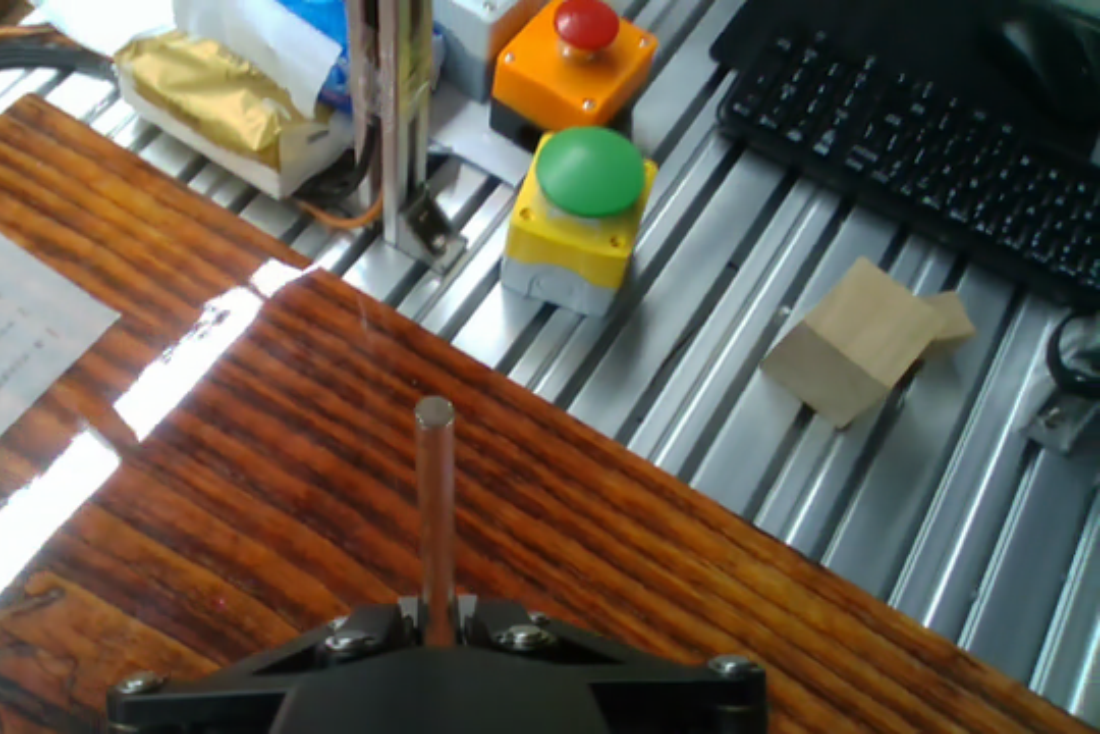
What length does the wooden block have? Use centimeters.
8.0
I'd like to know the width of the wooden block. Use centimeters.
5.4
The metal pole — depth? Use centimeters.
47.2
